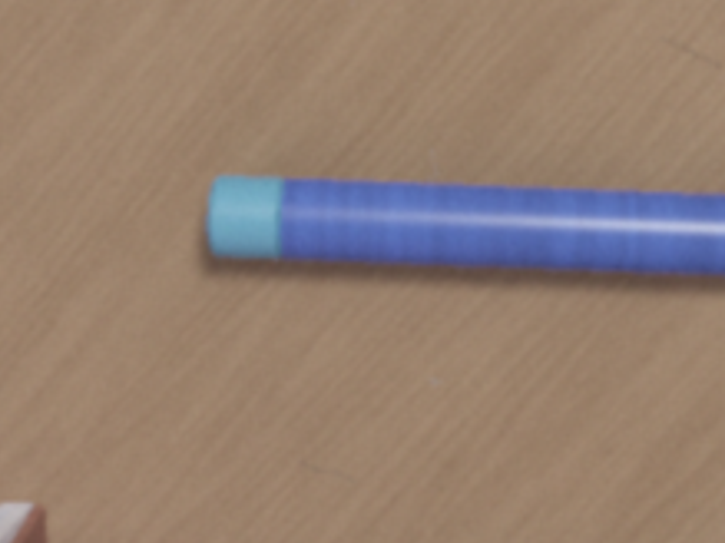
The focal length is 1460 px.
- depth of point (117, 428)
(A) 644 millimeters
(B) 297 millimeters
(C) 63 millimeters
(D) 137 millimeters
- (B)
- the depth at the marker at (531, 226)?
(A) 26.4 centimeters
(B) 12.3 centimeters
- (A)
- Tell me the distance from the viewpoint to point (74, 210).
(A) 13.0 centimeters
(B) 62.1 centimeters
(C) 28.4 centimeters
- (C)
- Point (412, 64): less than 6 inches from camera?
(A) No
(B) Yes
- (A)
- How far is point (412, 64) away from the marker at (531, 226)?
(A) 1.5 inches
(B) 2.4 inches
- (A)
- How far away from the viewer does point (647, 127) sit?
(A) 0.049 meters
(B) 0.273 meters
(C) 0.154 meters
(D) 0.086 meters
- (B)
